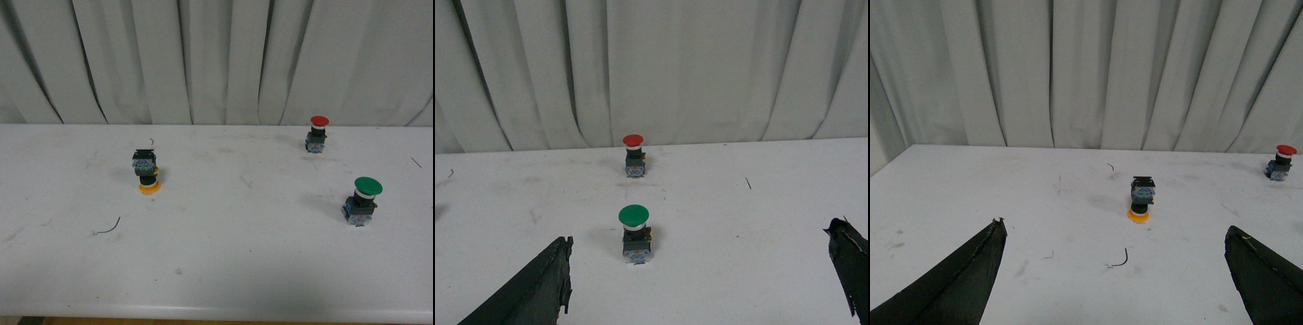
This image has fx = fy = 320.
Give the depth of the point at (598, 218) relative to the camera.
0.520 m

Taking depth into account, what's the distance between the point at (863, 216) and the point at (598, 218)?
0.425 m

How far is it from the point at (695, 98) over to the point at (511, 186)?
0.397 m

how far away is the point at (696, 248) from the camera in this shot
0.451 m

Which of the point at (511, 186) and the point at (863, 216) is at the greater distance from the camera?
the point at (511, 186)

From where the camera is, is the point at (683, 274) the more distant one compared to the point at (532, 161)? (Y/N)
N

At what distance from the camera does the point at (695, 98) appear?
0.647 m

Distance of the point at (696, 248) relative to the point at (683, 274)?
0.050 m

